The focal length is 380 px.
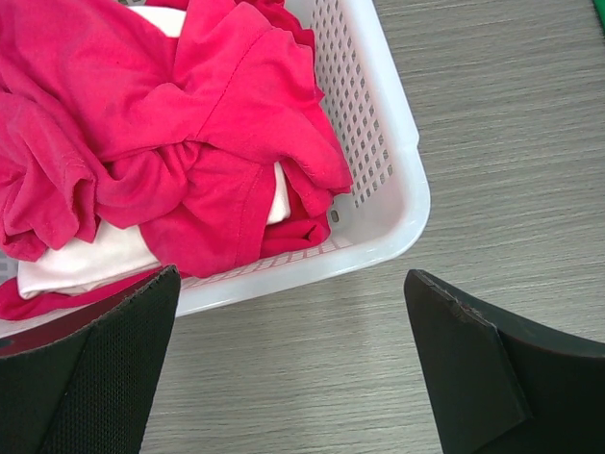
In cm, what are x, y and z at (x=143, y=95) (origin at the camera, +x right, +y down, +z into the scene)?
(-10.3, -8.5, 24.4)

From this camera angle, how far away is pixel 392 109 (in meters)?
0.220

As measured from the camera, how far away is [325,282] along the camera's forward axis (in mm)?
313

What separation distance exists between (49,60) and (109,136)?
0.262 feet

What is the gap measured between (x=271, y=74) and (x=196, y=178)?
8.5 cm

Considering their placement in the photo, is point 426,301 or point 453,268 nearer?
point 426,301

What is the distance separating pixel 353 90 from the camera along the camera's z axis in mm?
257

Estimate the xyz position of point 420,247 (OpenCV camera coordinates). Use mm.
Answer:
(98, 17, 312)

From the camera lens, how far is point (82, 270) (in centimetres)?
27.4

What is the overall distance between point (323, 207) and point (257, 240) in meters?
0.059

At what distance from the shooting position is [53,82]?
0.255 m

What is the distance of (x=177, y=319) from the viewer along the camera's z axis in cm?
31.6

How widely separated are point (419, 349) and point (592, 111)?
12.46 inches

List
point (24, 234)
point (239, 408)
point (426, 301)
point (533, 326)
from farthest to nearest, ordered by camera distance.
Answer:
1. point (239, 408)
2. point (24, 234)
3. point (426, 301)
4. point (533, 326)

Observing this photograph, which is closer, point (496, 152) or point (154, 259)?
point (154, 259)

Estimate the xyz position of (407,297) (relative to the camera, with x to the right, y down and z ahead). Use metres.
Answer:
(0.041, 0.028, 0.148)

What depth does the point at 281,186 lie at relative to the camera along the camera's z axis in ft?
0.893

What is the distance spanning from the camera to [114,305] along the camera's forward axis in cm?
10.2

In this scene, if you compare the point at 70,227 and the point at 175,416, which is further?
the point at 175,416

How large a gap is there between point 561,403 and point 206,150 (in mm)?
225

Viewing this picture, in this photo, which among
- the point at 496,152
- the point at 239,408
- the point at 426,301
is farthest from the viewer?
the point at 496,152

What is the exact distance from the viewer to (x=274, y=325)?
0.309 meters

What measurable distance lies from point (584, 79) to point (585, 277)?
17.5cm
